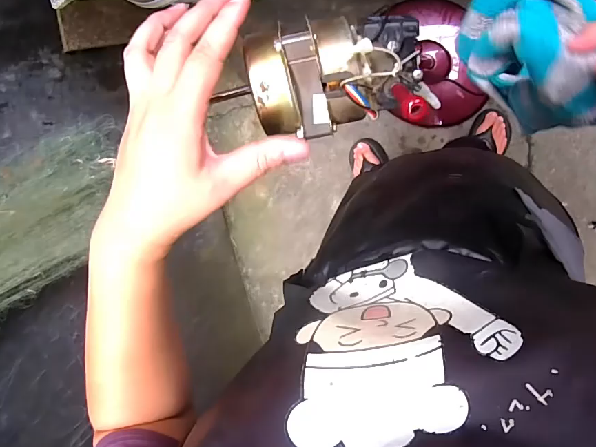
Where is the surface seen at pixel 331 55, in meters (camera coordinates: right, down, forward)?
(0.020, -0.108, 0.257)

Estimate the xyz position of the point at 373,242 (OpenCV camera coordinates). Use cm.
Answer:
(7.2, 1.8, 40.4)

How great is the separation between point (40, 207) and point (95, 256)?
63.1cm

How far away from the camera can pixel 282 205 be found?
5.174 feet

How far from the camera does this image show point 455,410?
0.582 feet

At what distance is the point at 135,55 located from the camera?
24.2 cm

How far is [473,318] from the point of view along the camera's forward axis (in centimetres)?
21.1

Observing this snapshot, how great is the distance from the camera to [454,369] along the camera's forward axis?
7.40 inches

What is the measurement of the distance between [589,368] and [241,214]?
155.2 centimetres

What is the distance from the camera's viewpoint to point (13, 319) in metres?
0.81

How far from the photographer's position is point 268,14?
4.201 feet

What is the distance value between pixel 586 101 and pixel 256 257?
1.59 m

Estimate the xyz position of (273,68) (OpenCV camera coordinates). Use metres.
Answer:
(-0.016, -0.101, 0.264)

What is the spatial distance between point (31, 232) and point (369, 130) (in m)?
1.02

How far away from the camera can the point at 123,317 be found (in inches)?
10.88

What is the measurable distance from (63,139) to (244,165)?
0.86 meters

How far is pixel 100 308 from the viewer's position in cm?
28.1
